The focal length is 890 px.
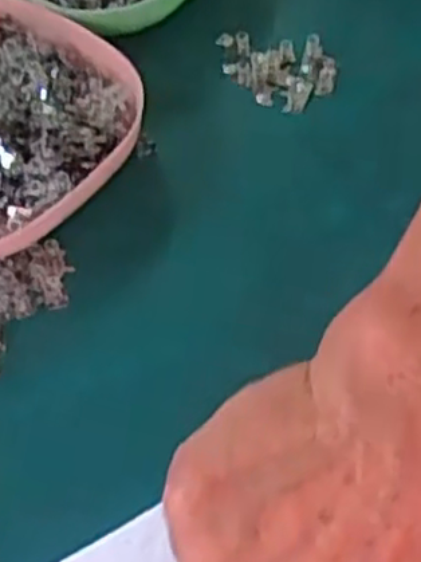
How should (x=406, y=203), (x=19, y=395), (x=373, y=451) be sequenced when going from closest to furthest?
(x=373, y=451) → (x=19, y=395) → (x=406, y=203)

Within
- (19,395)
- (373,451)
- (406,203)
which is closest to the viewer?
(373,451)

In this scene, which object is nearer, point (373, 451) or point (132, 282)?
point (373, 451)

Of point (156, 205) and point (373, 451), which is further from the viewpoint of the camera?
point (156, 205)

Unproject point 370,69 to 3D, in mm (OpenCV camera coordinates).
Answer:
(81, -106, 456)

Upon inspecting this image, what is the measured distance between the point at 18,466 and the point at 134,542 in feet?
0.232

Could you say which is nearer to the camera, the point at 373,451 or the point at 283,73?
the point at 373,451

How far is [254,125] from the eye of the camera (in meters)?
0.449

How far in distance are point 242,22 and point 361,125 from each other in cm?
8.9

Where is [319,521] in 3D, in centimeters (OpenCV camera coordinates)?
(2.6, 5.8, 21.1)

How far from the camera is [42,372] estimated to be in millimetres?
389

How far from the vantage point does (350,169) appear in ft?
1.423

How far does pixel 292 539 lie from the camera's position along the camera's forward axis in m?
0.212

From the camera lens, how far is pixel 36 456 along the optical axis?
0.371 meters

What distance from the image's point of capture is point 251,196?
42.7 cm

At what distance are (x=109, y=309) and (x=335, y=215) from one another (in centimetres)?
11.4

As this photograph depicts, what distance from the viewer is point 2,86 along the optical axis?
0.424 m

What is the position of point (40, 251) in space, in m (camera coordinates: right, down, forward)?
(-0.074, -0.012, 0.407)

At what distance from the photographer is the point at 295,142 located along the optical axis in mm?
443

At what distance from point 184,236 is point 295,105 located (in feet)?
0.306

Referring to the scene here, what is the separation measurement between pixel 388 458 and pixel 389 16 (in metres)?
0.320

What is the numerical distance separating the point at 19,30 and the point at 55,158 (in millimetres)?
98

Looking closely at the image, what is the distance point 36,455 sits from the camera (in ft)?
1.217
